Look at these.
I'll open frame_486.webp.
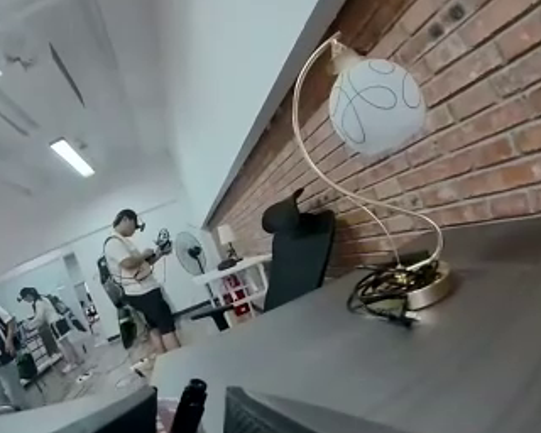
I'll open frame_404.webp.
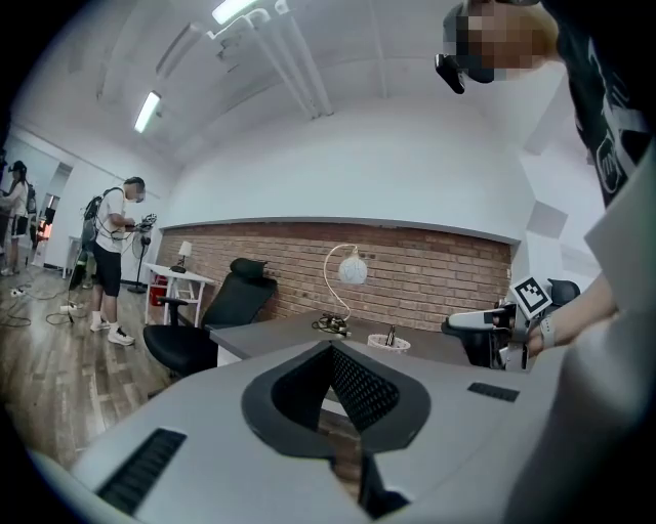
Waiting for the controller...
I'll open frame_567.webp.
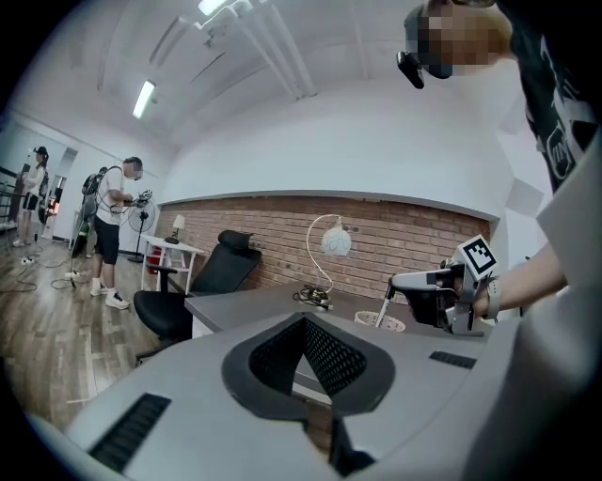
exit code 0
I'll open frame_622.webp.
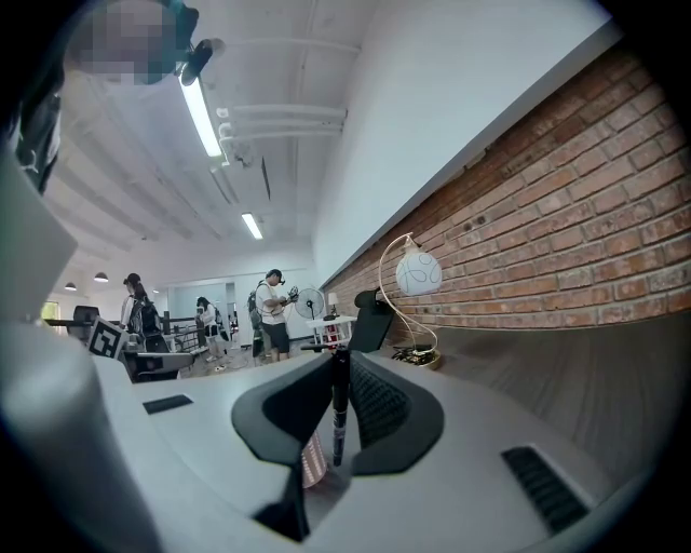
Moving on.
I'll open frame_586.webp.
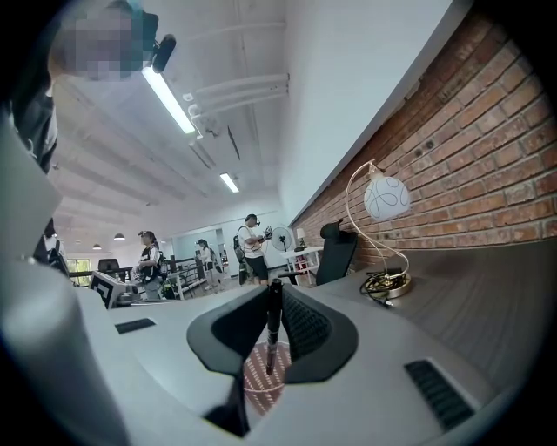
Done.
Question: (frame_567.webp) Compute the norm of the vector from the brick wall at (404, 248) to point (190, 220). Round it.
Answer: 2.7 m

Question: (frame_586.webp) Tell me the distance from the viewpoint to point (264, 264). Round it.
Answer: 2.1 m

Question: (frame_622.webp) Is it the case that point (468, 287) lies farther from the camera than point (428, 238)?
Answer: no

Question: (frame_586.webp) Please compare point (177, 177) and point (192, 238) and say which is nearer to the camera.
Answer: point (177, 177)

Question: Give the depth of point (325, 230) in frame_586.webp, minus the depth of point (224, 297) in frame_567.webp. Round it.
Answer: 0.8 m

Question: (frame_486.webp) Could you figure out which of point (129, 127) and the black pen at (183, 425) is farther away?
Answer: point (129, 127)

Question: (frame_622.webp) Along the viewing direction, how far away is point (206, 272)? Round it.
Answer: 4.1 m

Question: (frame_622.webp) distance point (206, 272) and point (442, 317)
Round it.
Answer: 5.9 m

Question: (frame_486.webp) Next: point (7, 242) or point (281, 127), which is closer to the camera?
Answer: point (281, 127)

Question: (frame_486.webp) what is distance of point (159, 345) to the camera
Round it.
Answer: 1.9 m

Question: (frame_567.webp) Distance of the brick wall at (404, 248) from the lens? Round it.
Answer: 0.8 m

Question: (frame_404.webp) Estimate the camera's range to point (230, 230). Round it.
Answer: 1.6 m

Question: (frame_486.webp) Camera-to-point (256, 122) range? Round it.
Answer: 1.3 m

